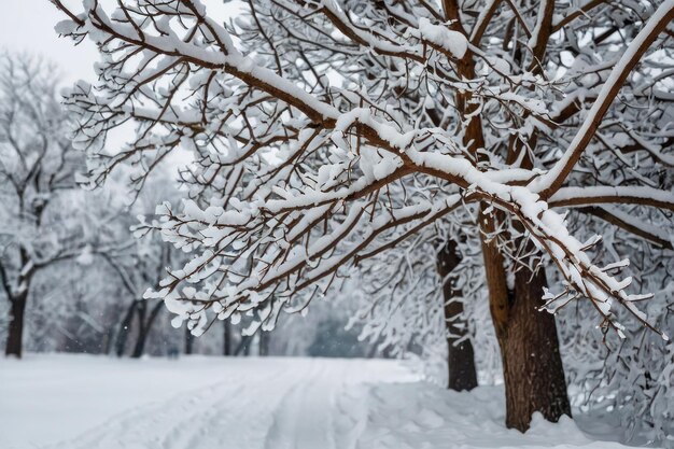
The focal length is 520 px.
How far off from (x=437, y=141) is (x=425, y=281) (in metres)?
6.22

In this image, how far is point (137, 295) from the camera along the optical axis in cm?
2441

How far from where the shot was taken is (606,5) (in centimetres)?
577

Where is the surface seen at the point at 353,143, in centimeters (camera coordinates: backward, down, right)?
(-335, -52, 11)

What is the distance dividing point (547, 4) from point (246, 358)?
26.5 m

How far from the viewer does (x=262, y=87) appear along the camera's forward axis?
3643 mm

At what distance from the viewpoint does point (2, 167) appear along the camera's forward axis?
18.6m

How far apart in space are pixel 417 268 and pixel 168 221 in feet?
20.8

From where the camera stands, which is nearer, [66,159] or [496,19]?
[496,19]

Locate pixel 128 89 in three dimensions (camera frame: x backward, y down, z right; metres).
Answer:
(-4.69, -1.21, -1.88)

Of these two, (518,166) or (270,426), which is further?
(270,426)

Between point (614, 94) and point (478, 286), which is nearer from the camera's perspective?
point (614, 94)

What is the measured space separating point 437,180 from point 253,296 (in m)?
2.03

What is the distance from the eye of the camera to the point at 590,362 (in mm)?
7000

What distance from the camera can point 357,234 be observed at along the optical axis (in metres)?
7.57

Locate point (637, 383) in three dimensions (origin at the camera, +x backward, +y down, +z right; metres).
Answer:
(-5.77, 1.77, 3.34)

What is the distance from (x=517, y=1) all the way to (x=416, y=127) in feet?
10.3

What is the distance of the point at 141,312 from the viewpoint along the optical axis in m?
25.9

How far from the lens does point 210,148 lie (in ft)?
18.7

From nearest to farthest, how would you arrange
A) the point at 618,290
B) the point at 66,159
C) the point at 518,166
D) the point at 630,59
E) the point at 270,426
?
the point at 618,290 → the point at 630,59 → the point at 518,166 → the point at 270,426 → the point at 66,159

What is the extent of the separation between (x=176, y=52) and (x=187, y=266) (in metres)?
1.44

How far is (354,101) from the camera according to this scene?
13.3ft

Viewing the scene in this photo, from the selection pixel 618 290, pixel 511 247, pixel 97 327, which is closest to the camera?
pixel 618 290
